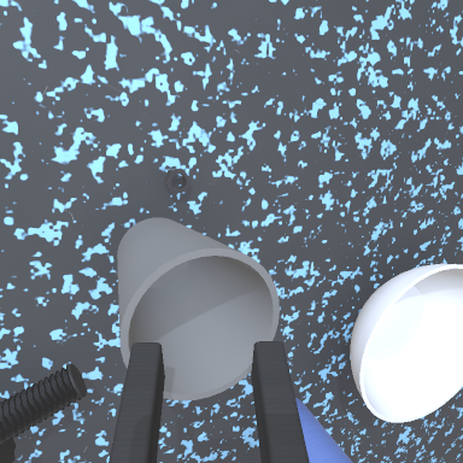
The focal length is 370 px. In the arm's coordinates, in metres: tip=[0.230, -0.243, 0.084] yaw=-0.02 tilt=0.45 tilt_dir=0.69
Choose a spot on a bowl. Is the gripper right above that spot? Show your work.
Bowl: at (421, 339)
Where the gripper would land: (149, 261)
Gap right in the picture ≈ 0.230 m
Gap up in the picture ≈ -0.105 m
Picture right, in the arm's axes = (cos(yaw), sin(yaw)) = (cos(-0.02), sin(-0.02)) = (1.000, -0.020)
Picture up, in the arm's axes = (-sin(yaw), cos(yaw)) = (0.020, 1.000)
Move = gap right · picture right + gap up · picture up = 0.230 · (1.000, -0.020) + (-0.105) · (0.020, 1.000) = (0.228, -0.110) m
New position = tip + move = (0.230, -0.243) + (0.228, -0.110) = (0.458, -0.353) m
Length of the move = √(0.228² + (-0.110)²) = 0.253 m
Lined up (within 0.02 m)? 0.253 ≥ 0.02, so no
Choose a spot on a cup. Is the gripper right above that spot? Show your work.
Cup: at (193, 306)
Where the gripper would land: (149, 261)
Gap right in the picture ≈ 0.017 m
Gap up in the picture ≈ -0.019 m
Picture right, in the arm's axes = (cos(yaw), sin(yaw)) = (cos(-0.02), sin(-0.02)) = (1.000, -0.020)
Picture up, in the arm's axes = (-sin(yaw), cos(yaw)) = (0.020, 1.000)
Move = gap right · picture right + gap up · picture up = 0.017 · (1.000, -0.020) + (-0.019) · (0.020, 1.000) = (0.017, -0.019) m
New position = tip + move = (0.230, -0.243) + (0.017, -0.019) = (0.247, -0.262) m
Length of the move = √(0.017² + (-0.019)²) = 0.025 m
Lined up (within 0.02 m)? 0.025 ≥ 0.02, so no
